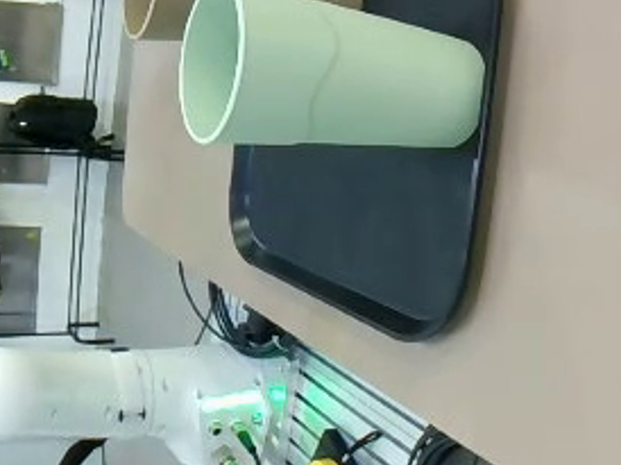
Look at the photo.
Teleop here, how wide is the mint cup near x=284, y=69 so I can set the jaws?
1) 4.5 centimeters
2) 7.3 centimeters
2
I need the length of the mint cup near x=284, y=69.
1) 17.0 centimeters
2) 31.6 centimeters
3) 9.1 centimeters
1
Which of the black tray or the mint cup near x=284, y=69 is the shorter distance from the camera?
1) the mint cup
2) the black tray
1
